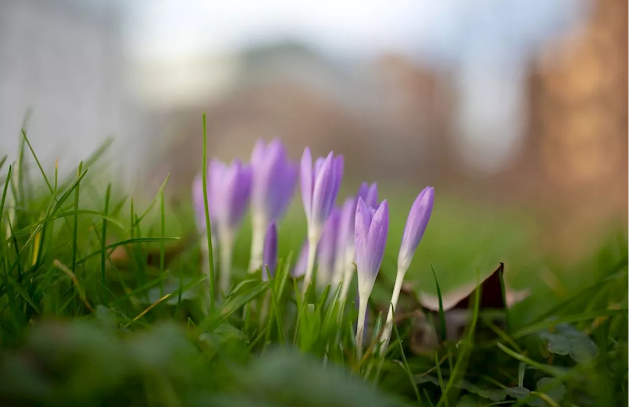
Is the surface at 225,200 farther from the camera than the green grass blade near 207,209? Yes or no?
yes

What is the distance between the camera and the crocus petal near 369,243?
30.6 cm or so.

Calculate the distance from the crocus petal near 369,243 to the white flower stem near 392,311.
Somewhere around 3.1 cm.

